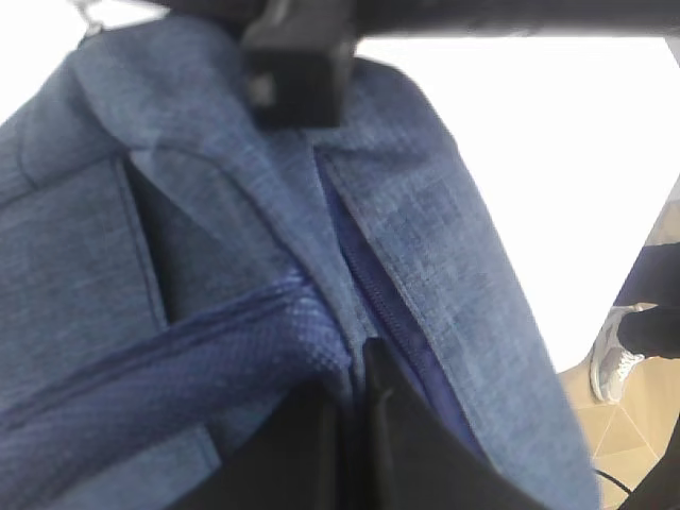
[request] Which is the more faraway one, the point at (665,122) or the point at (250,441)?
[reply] The point at (665,122)
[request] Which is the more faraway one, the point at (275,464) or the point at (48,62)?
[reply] The point at (48,62)
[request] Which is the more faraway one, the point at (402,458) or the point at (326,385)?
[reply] The point at (326,385)
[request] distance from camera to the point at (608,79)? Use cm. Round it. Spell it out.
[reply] Fifty-two centimetres
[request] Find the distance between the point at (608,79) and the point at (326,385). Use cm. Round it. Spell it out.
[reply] Fifty-four centimetres
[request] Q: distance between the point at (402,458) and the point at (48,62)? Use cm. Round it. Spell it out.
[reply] Twenty-six centimetres
